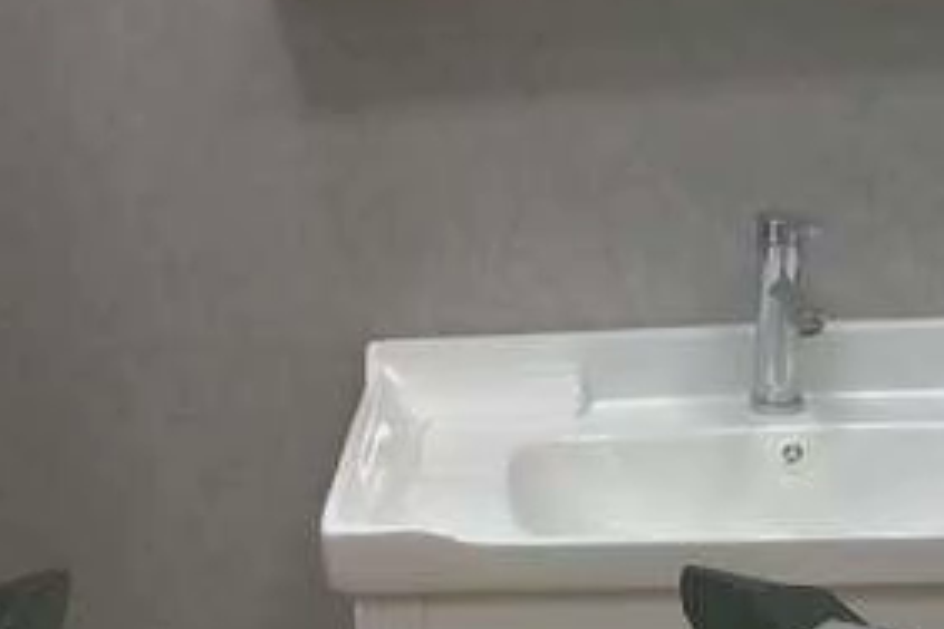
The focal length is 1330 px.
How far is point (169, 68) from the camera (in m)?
1.27
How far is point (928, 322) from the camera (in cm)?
123.8
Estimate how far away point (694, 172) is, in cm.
124.6
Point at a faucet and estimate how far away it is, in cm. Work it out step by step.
Position in the image: (784, 322)
Opposite edges: (786, 413), (793, 216)
Size in the image = √((793 − 786)² + (413 − 216)²) = 197 px
Physical size ≈ 18.5 cm
Depth = focal length × physical size / size in the image = 1330 × 18.5 / 197 = 124.9 cm
